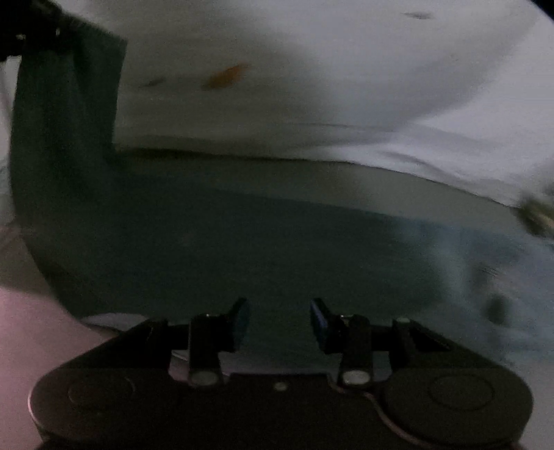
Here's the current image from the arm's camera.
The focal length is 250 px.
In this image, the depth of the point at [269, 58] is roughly 12.8 inches.
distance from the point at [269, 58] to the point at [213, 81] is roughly 3.8 inches
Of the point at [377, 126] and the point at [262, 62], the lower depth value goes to the point at [262, 62].
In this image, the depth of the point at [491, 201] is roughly 14.2 inches.
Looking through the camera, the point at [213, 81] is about 13.8 inches away.
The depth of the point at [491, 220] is 12.4 inches.
